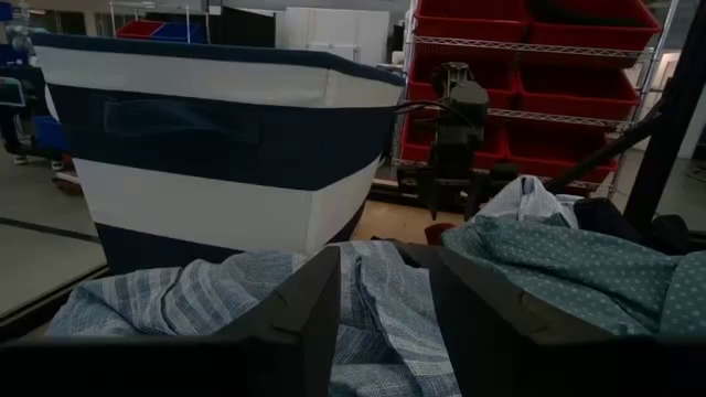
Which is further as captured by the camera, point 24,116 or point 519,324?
point 24,116

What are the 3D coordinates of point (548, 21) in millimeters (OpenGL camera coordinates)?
(993, 928, -1817)

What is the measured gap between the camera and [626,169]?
6.480 feet

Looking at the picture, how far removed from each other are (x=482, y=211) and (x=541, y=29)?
1703mm

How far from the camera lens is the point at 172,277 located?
0.243 m

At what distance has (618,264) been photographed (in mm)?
307

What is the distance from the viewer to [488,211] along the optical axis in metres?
0.515

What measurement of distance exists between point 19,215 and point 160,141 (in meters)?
2.817

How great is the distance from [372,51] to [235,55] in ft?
12.612

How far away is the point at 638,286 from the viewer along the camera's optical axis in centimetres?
29.6

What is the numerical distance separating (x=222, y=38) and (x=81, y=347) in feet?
11.207

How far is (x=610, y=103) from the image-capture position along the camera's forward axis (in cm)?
177.4

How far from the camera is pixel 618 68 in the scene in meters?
1.876

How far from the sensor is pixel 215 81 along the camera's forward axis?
0.833 ft

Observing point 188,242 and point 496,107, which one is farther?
point 496,107

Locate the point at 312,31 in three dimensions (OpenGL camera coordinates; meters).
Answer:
(-0.459, 1.817, -3.790)

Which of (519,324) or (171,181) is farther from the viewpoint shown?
(171,181)
